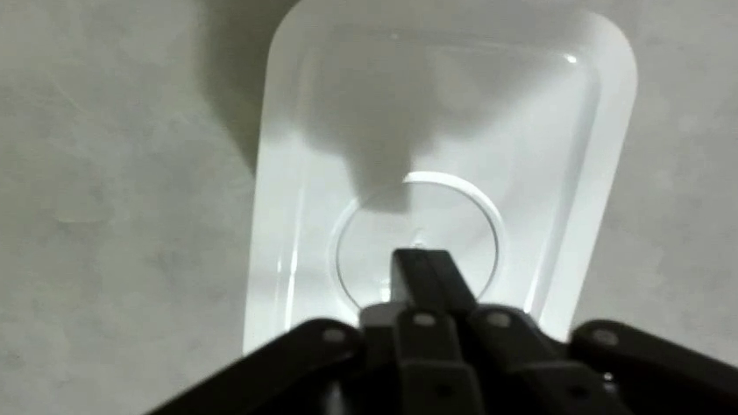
The difference in camera distance, the surface at column 119, row 393 minus the surface at column 685, row 364, is 287 mm.
Straight-line distance, the surface at column 685, row 364 to the surface at column 164, row 84: 292 mm.
Along the camera's viewing axis, the surface at column 174, row 170 is 355 mm out.
From the lens, the surface at column 109, row 80 is about 336 mm away.
From the lens, the surface at column 164, row 84 is about 339 mm away.
From where the picture was taken, the surface at column 98, row 123 is about 344 mm away.
